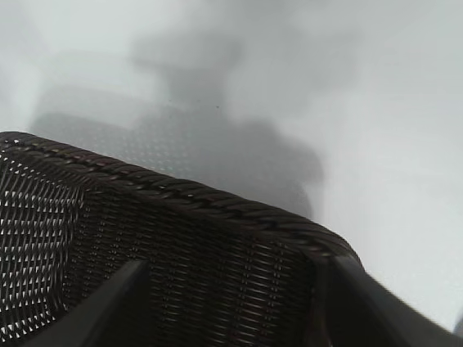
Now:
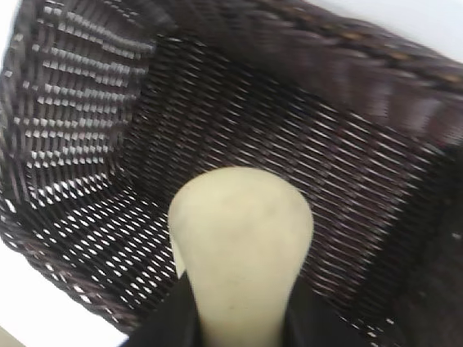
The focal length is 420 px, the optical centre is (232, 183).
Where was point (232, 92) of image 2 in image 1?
[142, 226]
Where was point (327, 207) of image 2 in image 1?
[227, 310]
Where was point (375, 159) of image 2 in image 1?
[255, 265]
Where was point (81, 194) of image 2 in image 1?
[25, 333]
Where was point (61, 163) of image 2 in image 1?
[6, 308]
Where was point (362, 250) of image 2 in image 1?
[259, 343]
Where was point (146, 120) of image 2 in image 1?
[79, 259]
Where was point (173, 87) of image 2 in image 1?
[97, 230]
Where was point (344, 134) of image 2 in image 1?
[228, 248]
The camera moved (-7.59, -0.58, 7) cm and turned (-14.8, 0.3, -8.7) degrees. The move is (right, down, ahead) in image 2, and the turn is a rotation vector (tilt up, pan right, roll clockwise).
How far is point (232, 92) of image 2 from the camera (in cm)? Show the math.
Same point in image 1: (142, 226)
Lens distortion: small
Without the rotation = (142, 226) rotated by (14.8, -0.3, 8.7) degrees = (141, 103)
Shift in x = 141 - 232 = -91 px
Pixels from centre = 141 - 232 = -91 px
Depth = (focal length · move right - pixels from centre · move ahead) / shift = (420 · (-7.59) - (-91) · 7) / (-91) = (-3187.8 - (-637)) / (-91) = -2550.8 / (-91) = 28.0 cm
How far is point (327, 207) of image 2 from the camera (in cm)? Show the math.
Same point in image 1: (227, 310)
Lens distortion: small
Without the rotation = (227, 310) rotated by (14.8, -0.3, 8.7) degrees = (215, 196)
Shift in x = 215 - 327 = -112 px
Pixels from centre = 215 - 232 = -17 px
Depth = (focal length · move right - pixels from centre · move ahead) / shift = (420 · (-7.59) - (-17) · 7) / (-112) = (-3187.8 - (-119)) / (-112) = -3068.8 / (-112) = 27.4 cm
